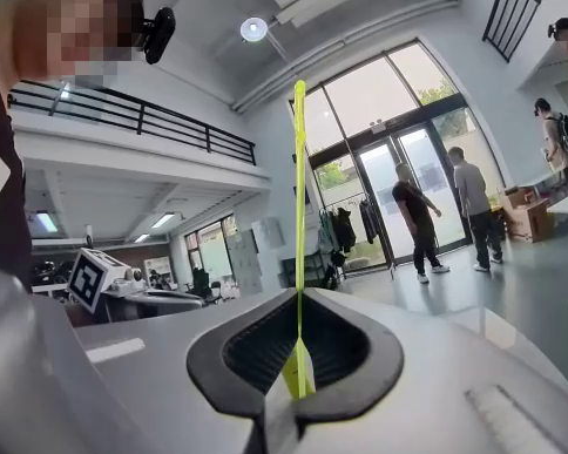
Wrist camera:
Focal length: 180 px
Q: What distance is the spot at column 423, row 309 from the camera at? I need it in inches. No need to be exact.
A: 59 in.
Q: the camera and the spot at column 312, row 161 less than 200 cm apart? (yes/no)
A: No.
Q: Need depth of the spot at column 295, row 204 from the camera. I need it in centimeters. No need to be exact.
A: 367 cm.
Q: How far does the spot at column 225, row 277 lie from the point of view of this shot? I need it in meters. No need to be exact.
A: 5.32 m.
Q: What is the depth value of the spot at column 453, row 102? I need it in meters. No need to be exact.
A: 1.91 m.
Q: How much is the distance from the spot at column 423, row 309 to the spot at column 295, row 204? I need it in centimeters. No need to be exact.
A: 284 cm.
